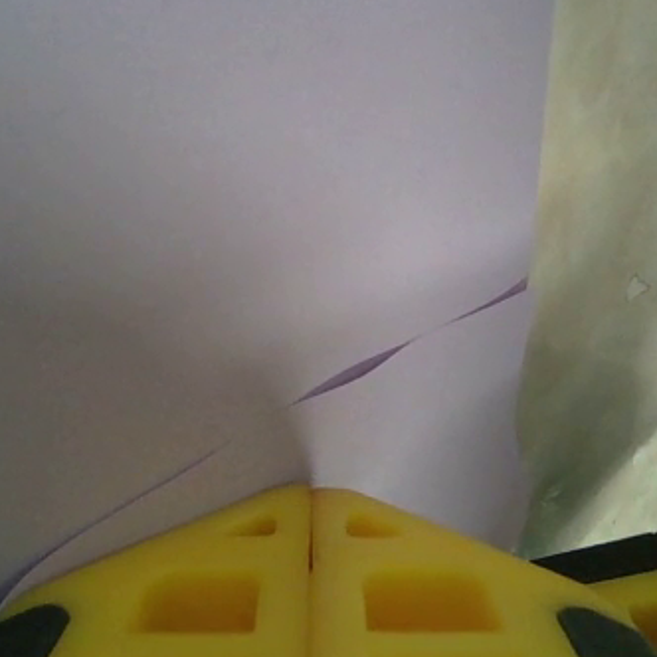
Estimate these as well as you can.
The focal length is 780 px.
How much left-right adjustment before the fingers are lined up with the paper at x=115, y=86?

16 millimetres left

